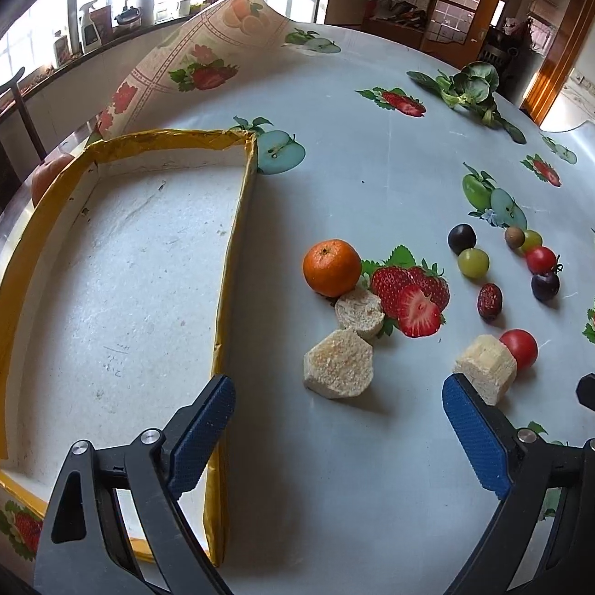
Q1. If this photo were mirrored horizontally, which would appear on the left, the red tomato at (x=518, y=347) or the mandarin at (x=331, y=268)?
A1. The red tomato

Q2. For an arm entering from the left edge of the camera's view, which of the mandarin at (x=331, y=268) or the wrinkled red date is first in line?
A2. The mandarin

